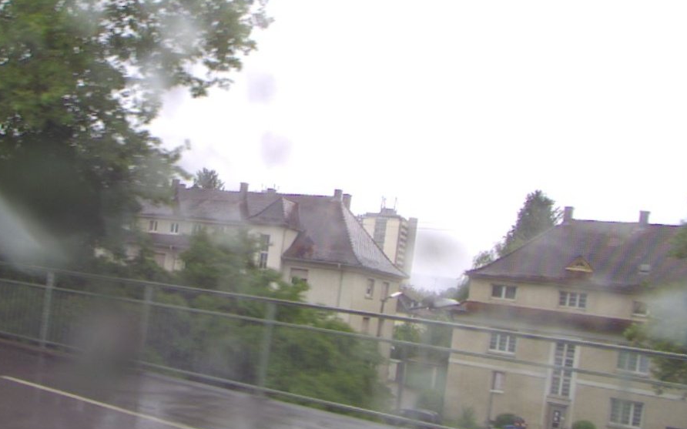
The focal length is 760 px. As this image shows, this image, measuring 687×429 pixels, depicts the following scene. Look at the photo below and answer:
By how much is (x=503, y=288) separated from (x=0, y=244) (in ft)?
145

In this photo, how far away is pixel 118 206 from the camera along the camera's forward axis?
14859mm

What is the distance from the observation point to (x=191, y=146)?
16724 mm

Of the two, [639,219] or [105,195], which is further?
[639,219]

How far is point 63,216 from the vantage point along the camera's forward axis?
15.1 m

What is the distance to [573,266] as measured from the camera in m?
54.2

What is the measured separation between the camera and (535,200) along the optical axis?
8209cm

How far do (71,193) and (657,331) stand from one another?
24234mm

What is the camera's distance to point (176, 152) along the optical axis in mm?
16604

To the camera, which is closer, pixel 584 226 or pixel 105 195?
pixel 105 195

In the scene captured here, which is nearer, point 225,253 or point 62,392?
point 62,392

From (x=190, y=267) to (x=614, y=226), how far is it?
4484 cm

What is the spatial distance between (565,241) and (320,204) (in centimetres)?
1870

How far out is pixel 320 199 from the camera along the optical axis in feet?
212

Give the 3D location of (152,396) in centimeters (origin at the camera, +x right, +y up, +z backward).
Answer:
(-232, -212, -891)

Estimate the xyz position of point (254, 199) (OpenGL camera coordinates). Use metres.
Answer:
(-7.82, 1.29, -66.40)

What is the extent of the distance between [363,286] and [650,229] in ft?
63.2

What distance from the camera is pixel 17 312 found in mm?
13575

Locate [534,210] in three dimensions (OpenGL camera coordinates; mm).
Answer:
(18368, 114, -81285)

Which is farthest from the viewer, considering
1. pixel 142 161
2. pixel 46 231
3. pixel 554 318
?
pixel 554 318

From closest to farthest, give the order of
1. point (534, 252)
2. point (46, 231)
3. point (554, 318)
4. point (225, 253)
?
1. point (46, 231)
2. point (225, 253)
3. point (554, 318)
4. point (534, 252)

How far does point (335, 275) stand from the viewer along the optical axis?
57722 mm

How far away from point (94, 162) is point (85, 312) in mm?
3285
